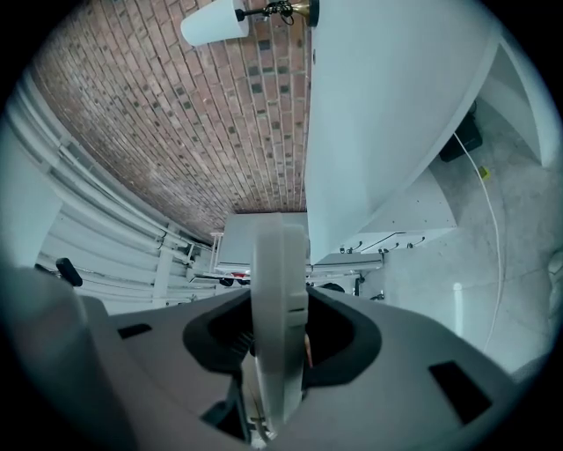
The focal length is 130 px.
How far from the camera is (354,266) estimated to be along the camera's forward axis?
984 millimetres

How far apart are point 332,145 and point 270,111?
0.414 m

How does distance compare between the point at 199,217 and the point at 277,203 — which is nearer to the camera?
the point at 277,203

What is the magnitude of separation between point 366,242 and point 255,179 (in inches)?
32.04

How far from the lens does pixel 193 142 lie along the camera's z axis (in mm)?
619

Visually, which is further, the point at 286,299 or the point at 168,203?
the point at 168,203

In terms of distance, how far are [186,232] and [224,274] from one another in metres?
1.151

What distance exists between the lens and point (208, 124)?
21.21 inches

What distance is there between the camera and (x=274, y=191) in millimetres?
1071

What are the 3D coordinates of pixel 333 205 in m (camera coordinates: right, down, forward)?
(0.142, -0.052, 0.347)

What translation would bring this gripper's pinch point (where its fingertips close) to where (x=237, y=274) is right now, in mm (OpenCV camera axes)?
(-446, 450, 1151)

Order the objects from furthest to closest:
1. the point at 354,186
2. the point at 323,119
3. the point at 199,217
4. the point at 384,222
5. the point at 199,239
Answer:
the point at 199,239, the point at 199,217, the point at 384,222, the point at 323,119, the point at 354,186

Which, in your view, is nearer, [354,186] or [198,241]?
[354,186]

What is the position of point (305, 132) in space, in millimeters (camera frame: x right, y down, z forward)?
(124, -481, 607)

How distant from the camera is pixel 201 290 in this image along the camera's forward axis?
2.532 metres

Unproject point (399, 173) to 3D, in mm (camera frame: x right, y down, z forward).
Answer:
(133, -57, 115)

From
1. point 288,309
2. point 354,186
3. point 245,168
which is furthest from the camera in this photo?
point 245,168

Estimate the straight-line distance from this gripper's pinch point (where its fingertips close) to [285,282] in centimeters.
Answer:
4.4

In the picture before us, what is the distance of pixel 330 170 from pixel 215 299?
393 mm

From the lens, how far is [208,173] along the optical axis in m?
0.858

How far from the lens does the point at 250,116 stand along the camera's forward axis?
20.83 inches

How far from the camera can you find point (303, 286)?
71mm

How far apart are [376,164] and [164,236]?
2.083 m

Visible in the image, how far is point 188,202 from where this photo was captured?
1.184 metres

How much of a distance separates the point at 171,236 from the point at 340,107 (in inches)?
83.87

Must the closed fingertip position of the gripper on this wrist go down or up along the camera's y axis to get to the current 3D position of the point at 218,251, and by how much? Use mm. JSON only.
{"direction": "down", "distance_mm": 318}

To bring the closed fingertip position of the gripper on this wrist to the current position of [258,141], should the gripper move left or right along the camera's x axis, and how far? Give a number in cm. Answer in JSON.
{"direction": "left", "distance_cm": 12.5}
